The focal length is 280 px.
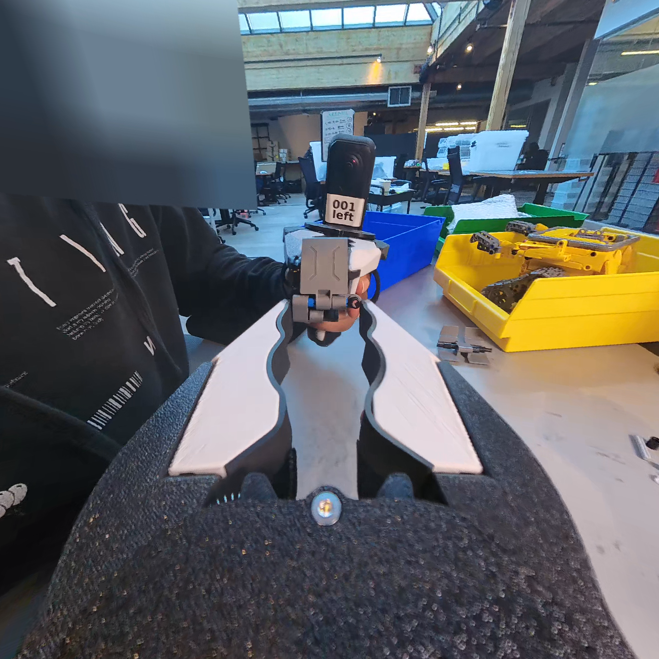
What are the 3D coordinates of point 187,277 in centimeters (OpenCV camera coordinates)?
(-18.4, -6.8, 35.8)

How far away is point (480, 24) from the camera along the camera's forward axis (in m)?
4.47

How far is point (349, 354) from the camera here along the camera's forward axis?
358mm

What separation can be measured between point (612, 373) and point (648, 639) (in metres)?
0.25

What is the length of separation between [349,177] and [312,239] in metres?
0.16

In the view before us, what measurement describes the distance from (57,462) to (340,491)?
0.17 metres

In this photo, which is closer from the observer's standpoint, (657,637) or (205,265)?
(657,637)

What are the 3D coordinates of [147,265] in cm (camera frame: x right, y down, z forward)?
(-17.7, -6.2, 27.0)

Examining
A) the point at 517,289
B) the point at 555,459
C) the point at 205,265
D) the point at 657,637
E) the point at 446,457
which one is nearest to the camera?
the point at 446,457

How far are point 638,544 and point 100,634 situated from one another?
0.28 metres

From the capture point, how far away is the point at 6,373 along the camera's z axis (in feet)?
0.48

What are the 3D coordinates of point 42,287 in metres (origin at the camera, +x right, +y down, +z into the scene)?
(-0.176, -0.026, 0.170)

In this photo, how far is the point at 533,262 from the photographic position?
38.7cm

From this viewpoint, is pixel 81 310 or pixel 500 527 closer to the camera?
pixel 500 527

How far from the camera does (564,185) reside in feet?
15.37

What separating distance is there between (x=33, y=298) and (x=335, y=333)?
0.759ft

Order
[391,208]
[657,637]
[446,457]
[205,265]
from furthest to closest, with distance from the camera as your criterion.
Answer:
[391,208] > [205,265] > [657,637] > [446,457]

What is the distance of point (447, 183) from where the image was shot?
13.044 feet

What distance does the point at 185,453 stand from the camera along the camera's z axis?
6.5cm

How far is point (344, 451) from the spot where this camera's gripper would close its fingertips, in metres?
0.14

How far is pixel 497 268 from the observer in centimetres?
48.7

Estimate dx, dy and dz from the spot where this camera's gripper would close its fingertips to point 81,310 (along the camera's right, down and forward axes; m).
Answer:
(-0.169, 0.001, 0.036)

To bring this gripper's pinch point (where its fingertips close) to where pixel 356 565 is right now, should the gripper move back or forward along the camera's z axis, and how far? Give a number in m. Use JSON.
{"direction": "back", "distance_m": 0.108}

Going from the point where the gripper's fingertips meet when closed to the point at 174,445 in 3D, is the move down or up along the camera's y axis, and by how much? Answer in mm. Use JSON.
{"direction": "down", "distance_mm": 42}

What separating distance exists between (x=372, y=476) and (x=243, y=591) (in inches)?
7.33

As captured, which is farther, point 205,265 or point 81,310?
point 205,265

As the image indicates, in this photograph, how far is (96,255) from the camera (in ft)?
0.67
